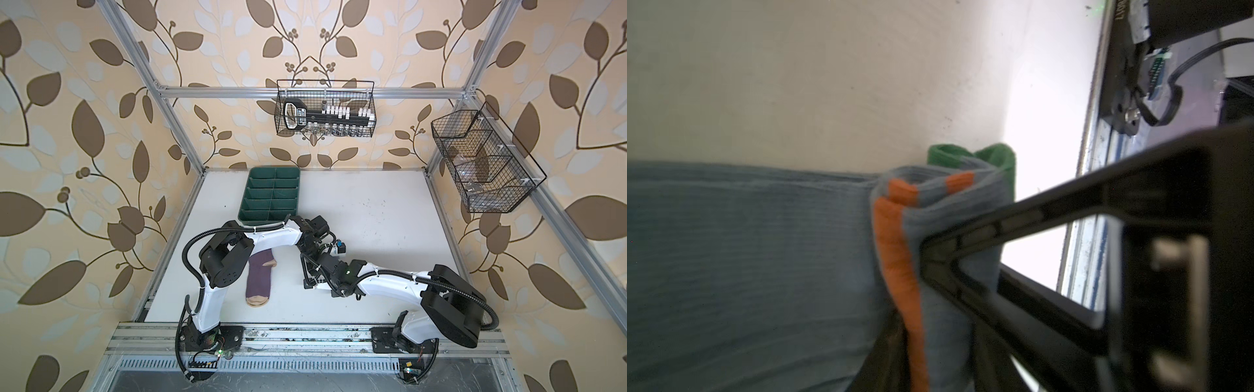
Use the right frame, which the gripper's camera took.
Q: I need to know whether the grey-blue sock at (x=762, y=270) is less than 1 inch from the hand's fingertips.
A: no
